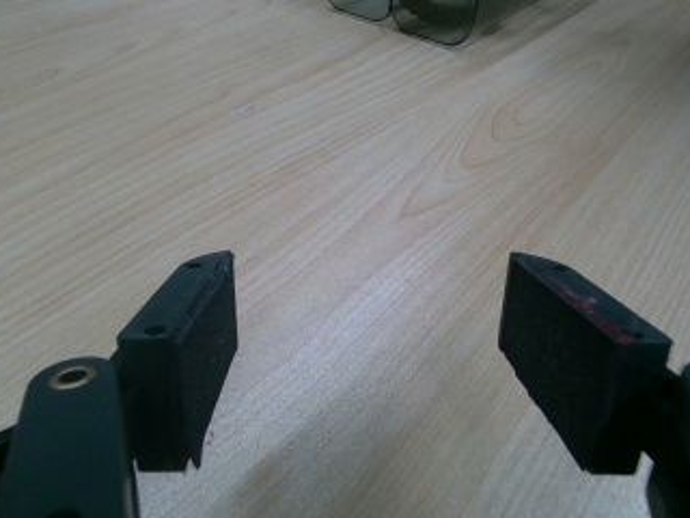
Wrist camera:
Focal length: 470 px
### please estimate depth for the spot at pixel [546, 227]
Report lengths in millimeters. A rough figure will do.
187

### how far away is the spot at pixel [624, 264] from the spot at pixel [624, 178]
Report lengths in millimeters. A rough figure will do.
57

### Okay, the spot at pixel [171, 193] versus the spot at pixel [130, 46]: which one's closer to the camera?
spot at pixel [171, 193]

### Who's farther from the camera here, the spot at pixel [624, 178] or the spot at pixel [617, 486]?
spot at pixel [624, 178]

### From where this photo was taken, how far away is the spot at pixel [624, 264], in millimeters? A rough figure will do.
176

